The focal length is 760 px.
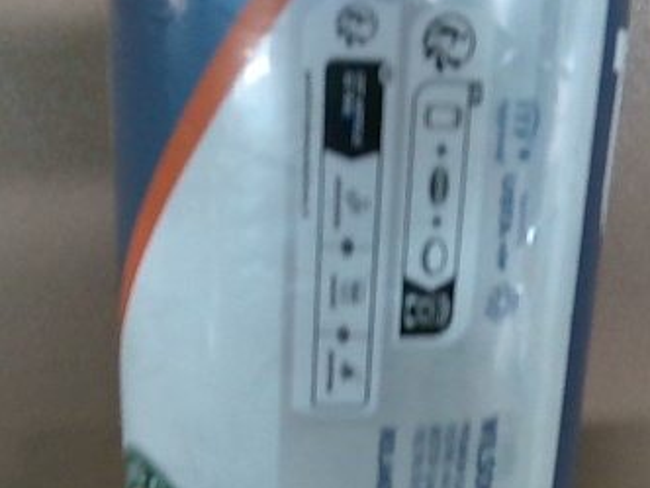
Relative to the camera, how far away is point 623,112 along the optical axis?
135 mm

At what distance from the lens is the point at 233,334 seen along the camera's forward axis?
0.10m

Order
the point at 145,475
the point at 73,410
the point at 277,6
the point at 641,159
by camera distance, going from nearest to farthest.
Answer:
the point at 277,6 → the point at 145,475 → the point at 641,159 → the point at 73,410

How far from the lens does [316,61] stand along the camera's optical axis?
8.7 cm

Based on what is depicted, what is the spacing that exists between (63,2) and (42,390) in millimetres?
75

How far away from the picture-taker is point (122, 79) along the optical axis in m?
0.10

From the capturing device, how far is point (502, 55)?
9.0 cm

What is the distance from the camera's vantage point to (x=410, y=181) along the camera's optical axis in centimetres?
9.0

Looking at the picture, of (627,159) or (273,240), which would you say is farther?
(627,159)

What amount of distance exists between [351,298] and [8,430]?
0.10m

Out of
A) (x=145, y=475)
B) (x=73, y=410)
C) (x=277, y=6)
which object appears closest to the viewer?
(x=277, y=6)

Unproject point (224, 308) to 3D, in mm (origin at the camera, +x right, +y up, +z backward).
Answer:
(-12, -8, -97)

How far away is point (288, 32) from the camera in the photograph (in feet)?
0.29

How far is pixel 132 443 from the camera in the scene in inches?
4.43

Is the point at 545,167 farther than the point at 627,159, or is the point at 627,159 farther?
the point at 627,159

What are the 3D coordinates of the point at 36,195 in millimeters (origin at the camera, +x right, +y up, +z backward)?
(-54, 9, -149)

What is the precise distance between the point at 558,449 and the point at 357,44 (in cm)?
6.6

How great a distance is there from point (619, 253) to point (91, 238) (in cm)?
10.2

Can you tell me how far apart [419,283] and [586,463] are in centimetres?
8.5

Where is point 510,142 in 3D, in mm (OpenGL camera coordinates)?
(23, 13, -92)

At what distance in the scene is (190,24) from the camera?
3.58 inches

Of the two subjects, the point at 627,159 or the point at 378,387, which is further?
the point at 627,159

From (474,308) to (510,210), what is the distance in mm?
13
